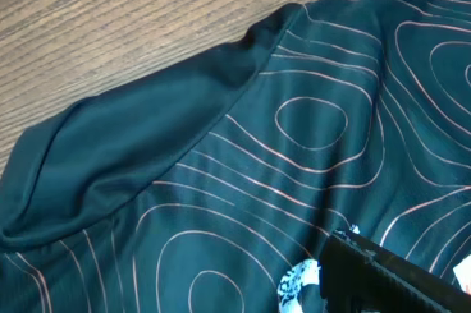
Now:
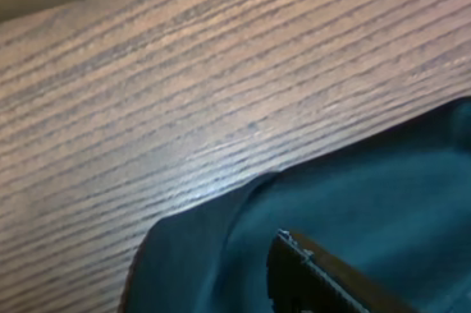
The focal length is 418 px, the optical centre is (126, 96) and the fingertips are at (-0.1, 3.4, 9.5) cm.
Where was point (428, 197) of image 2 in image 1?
[179, 103]
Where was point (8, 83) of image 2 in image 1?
out of view
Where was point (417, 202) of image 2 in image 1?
[172, 106]
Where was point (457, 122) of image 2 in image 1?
[206, 61]
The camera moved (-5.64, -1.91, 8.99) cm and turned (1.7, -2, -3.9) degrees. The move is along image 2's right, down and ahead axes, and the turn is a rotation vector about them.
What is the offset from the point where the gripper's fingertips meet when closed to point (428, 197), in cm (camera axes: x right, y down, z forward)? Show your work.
In image 1: (179, 103)
Lens distortion: small
Without the rotation = (179, 103) rotated by (-1.7, 2, 3.9) degrees = (193, 120)
Shift in x = 193 - 428 = -235 px
Pixels from centre = 193 - 126 = 67 px
Depth = (focal length · move right - pixels from centre · move ahead) / shift = (418 · (-5.64) - 67 · 8.99) / (-235) = (-2357.52 - 602.33) / (-235) = -2959.85 / (-235) = 12.6 cm
Right of the camera = (x - centre x) · depth / focal length = (428 - 126) · 12.6 / 418 = 9.1 cm
Down from the camera = (y - centre y) · depth / focal length = (197 - 96) · 12.6 / 418 = 3.0 cm
From the fingertips = (right, down, depth) - fingertips = (9.1, 3.0, 12.6) - (-0.1, 3.4, 9.5) = (9.2, -0.4, 3.1) cm
Would the fingertips close on that exact spot? no
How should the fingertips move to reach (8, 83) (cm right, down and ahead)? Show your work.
In image 1: out of view, so can't triangulate
Estimated depth ≈ 16.3 cm
Right of the camera = (x - centre x) · depth / focal length = (8 - 126) · 16.3 / 418 = -4.6 cm
Down from the camera = (y - centre y) · depth / focal length = (83 - 96) · 16.3 / 418 = -0.5 cm
From the fingertips = (right, down, depth) - fingertips = (-4.6, -0.5, 16.3) - (-0.1, 3.4, 9.5) = (-4.5, -3.9, 6.8) cm
Would the fingertips close on that exact spot? no
